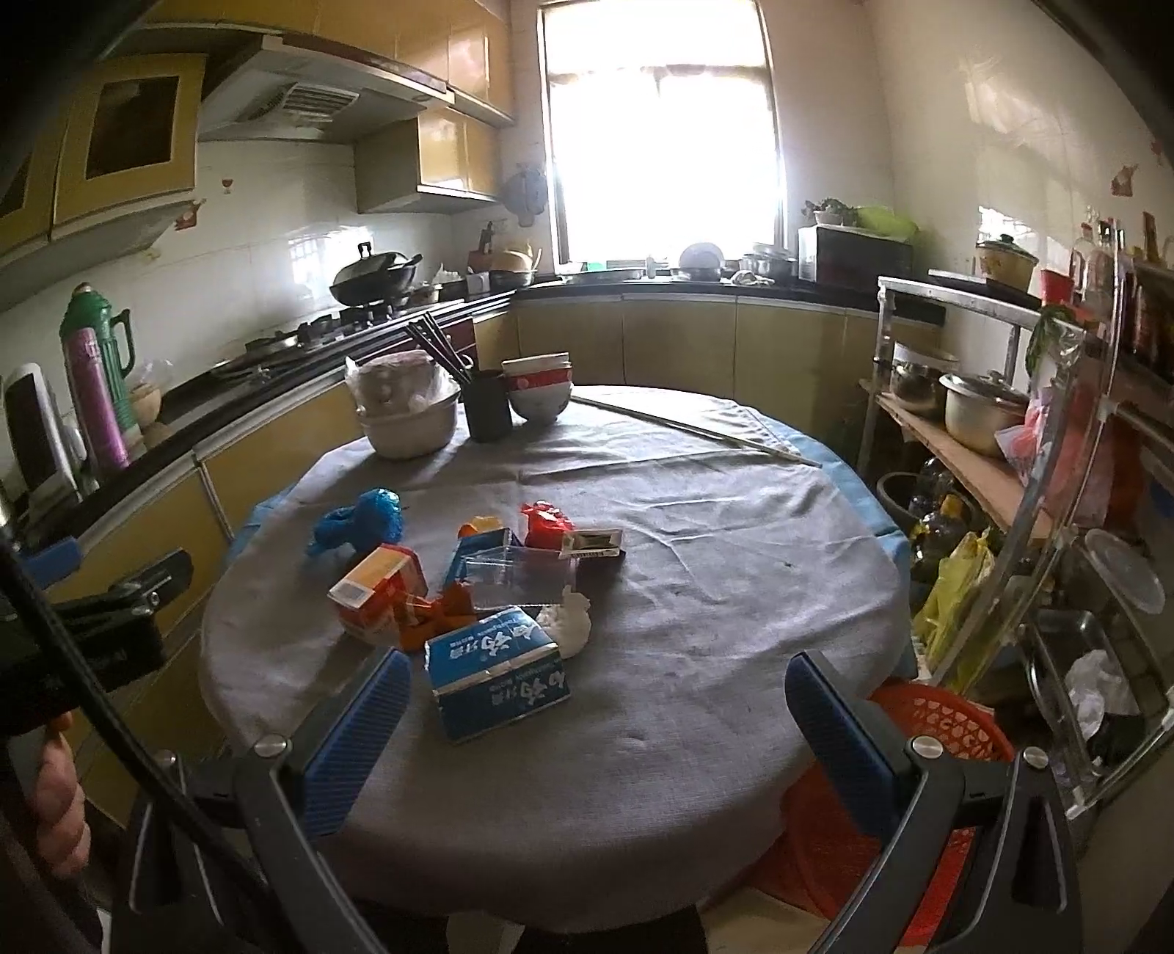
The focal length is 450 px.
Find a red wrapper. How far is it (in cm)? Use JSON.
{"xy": [547, 521], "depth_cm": 40.3}
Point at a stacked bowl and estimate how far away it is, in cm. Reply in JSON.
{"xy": [538, 392], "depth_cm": 69.8}
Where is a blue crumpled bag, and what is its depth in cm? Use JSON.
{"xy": [362, 519], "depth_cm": 43.0}
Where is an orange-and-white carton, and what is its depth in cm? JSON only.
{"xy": [376, 588], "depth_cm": 33.9}
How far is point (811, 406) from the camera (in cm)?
156.1
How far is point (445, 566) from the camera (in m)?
0.434
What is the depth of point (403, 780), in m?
0.240
